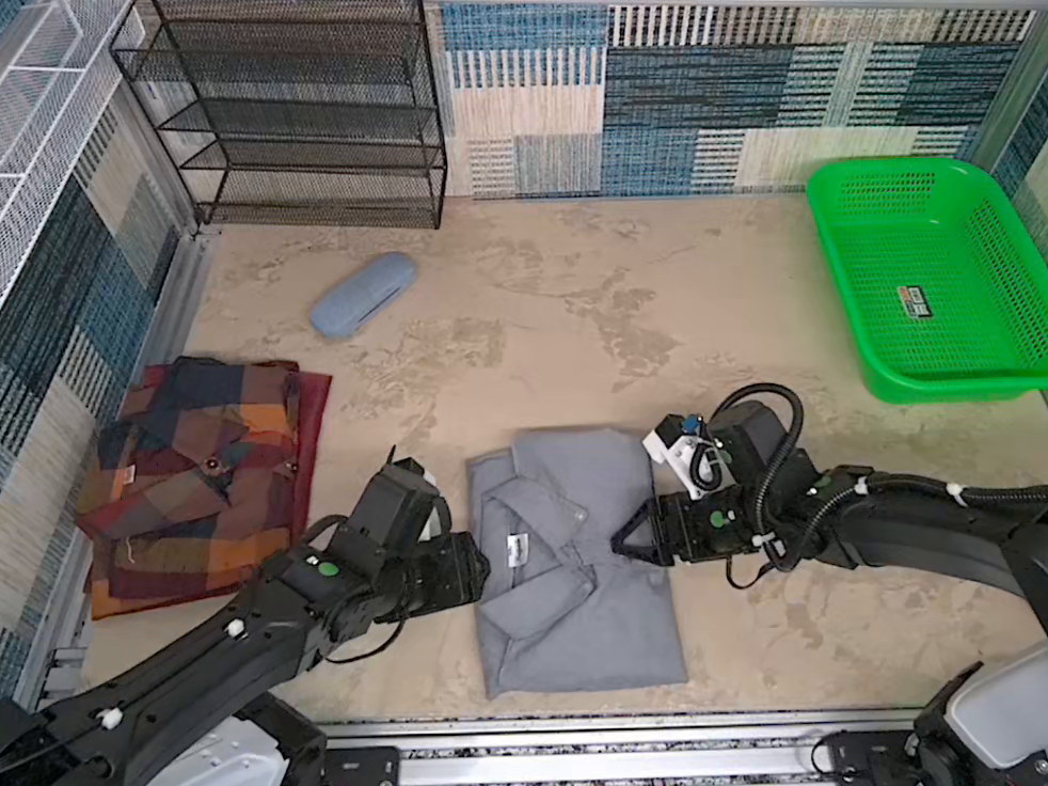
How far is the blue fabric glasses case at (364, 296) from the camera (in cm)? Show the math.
Actual size ≈ 17.6 cm
Edge pixels: (316, 336), (411, 256)
Size in pixels = √((411 − 316)² + (336 − 256)²) = 124 px
Focal length ≈ 810 px
Depth = focal length × actual size ÷ size in pixels = 810 × 17.6 ÷ 124 = 115.0 cm
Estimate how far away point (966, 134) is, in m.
1.195
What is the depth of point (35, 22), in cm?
87.8
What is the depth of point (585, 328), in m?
1.095
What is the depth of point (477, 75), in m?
1.107
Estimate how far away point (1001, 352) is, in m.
1.053
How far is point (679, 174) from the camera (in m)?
1.248
